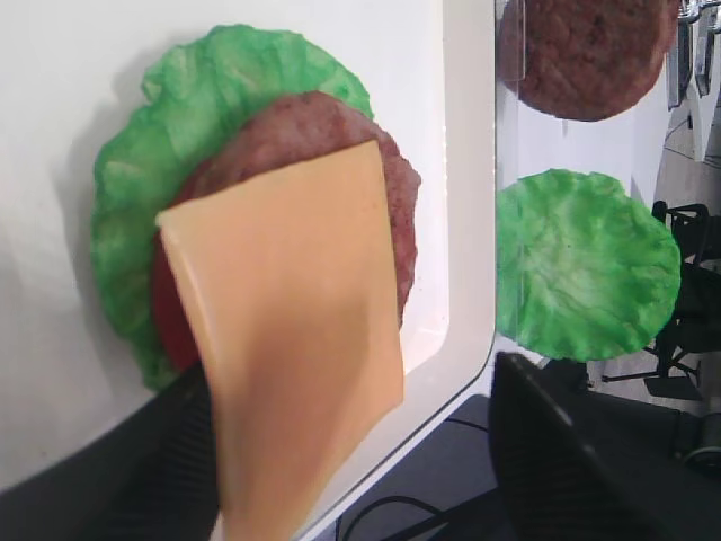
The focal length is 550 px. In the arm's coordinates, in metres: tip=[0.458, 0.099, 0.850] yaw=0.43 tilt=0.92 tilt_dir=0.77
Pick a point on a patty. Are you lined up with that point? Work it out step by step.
Patty: pixel (594, 51)
Spot straight below the gripper: (317, 361)
Error right in the picture: about 0.215 m
Error up in the picture: about 0.111 m
Picture right, in the arm's axes = (cos(yaw), sin(yaw)) = (cos(0.43), sin(0.43)) = (0.909, 0.417)
Picture up, in the arm's axes = (-sin(yaw), cos(yaw)) = (-0.417, 0.909)
Move = error right * picture right + error up * picture up = 0.215 * (0.909, 0.417) + 0.111 * (-0.417, 0.909) = (0.149, 0.191) m
Goal = tip + move = (0.458, 0.099) + (0.149, 0.191) = (0.607, 0.290) m
Length of the move = sqrt(0.149^2 + 0.191^2) = 0.242 m
Lined up (within 0.02 m)? 0.242 >= 0.02, so no
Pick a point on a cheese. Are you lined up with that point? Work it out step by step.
Cheese: pixel (282, 258)
Spot straight below the gripper: (317, 361)
Error right in the picture: about -0.012 m
Error up in the picture: about 0.025 m
Picture right, in the arm's axes = (cos(yaw), sin(yaw)) = (cos(0.43), sin(0.43)) = (0.909, 0.417)
Picture up, in the arm's axes = (-sin(yaw), cos(yaw)) = (-0.417, 0.909)
Move = error right * picture right + error up * picture up = -0.012 * (0.909, 0.417) + 0.025 * (-0.417, 0.909) = (-0.021, 0.018) m
Goal = tip + move = (0.458, 0.099) + (-0.021, 0.018) = (0.437, 0.117) m
Length of the move = sqrt((-0.021)^2 + 0.018^2) = 0.028 m
Lined up (within 0.02 m)? 0.028 >= 0.02, so no
